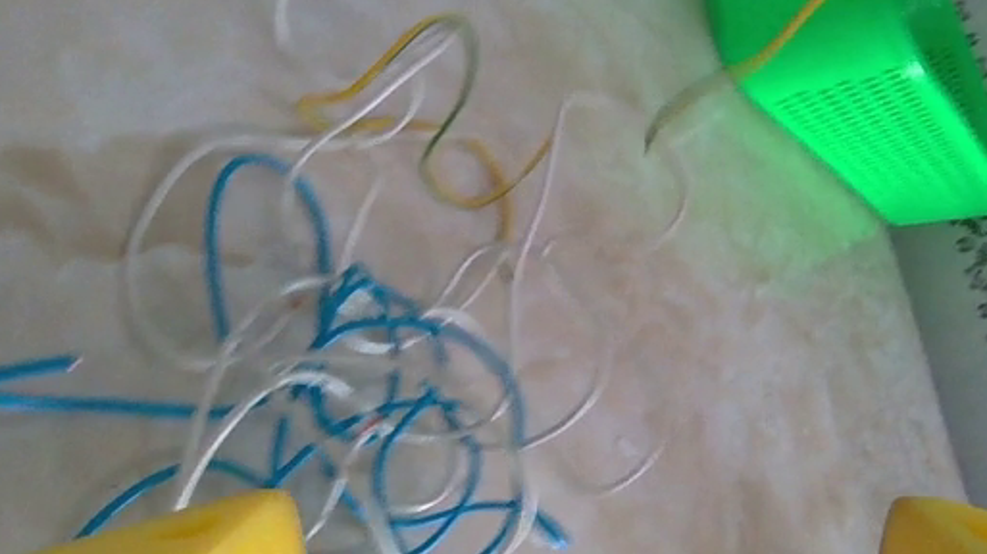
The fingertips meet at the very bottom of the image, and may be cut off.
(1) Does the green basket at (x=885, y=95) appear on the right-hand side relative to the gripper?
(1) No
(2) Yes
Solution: 2
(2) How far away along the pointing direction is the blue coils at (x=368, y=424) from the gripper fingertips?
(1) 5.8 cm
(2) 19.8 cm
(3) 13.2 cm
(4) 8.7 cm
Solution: 1
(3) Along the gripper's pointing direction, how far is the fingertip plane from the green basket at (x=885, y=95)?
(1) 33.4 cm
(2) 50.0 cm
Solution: 1
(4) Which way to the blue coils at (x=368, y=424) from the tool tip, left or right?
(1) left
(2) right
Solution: 1
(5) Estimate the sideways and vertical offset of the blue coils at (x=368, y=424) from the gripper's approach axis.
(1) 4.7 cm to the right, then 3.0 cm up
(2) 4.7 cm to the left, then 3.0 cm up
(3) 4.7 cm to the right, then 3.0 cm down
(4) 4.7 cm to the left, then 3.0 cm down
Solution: 4
